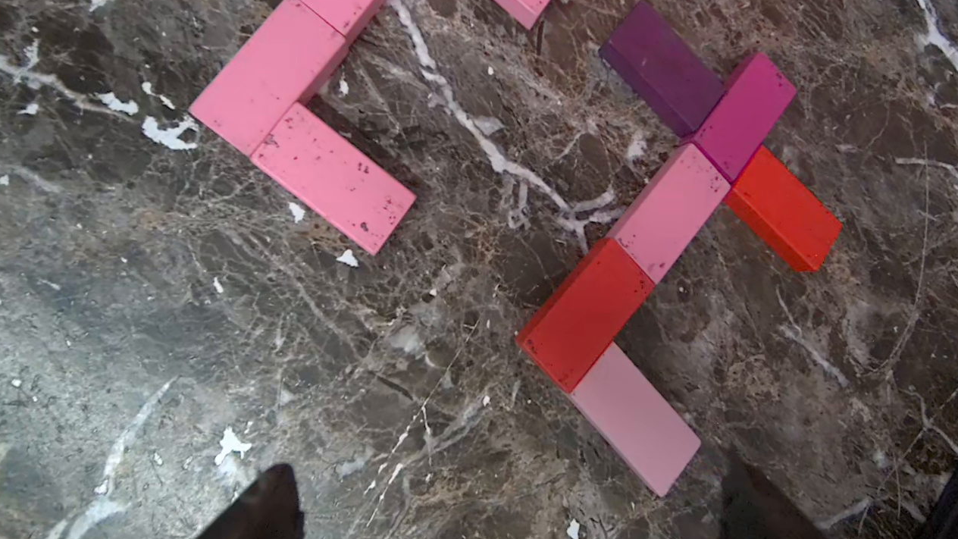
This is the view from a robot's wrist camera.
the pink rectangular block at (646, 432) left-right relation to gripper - Right
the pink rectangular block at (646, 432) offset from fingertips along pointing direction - 96 millimeters
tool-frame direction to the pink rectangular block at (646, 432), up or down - Down
